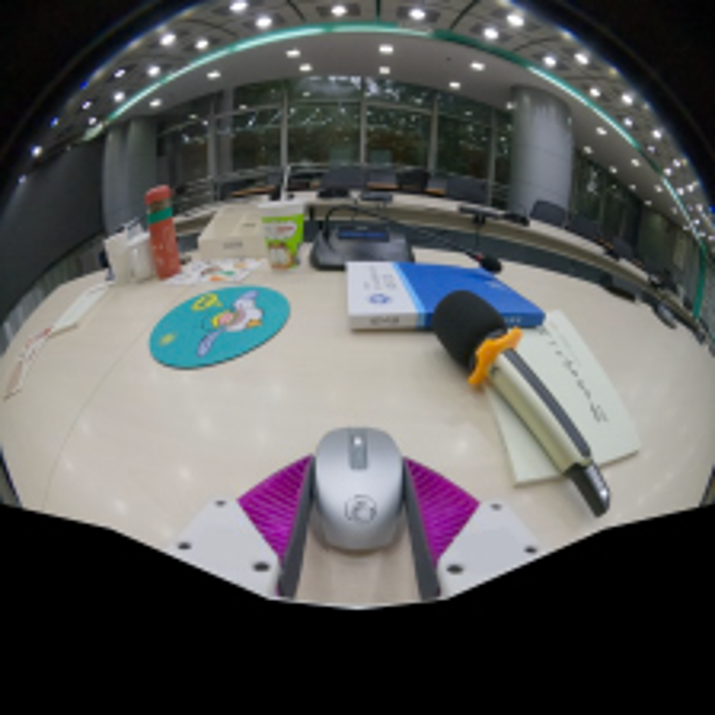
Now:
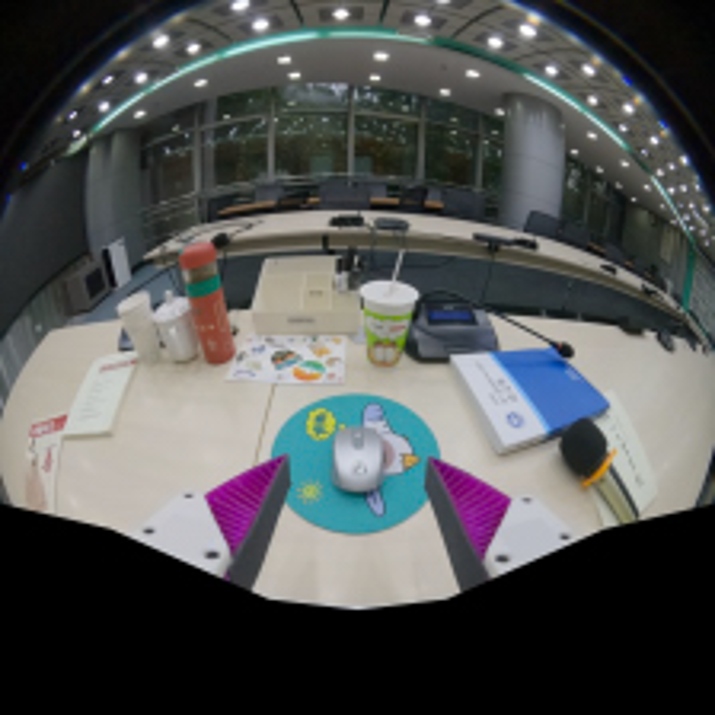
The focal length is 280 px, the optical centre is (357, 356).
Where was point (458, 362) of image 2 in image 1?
[350, 265]
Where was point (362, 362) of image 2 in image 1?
[266, 269]
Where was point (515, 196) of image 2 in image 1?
[523, 186]
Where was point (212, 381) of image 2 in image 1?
[154, 287]
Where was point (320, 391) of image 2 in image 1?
[220, 285]
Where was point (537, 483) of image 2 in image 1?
[393, 364]
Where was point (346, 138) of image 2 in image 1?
[359, 129]
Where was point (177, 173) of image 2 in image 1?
[195, 160]
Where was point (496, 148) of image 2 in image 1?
[509, 143]
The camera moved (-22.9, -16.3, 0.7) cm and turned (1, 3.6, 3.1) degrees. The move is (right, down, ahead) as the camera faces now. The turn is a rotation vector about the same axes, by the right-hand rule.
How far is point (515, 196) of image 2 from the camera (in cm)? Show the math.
Match in image 1: (523, 186)
Lens distortion: too large to triangulate
Depth by eye ≈ 287.5 cm
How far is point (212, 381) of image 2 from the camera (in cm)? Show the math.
Match in image 1: (154, 287)
Lens distortion: too large to triangulate
Depth by eye ≈ 44.7 cm
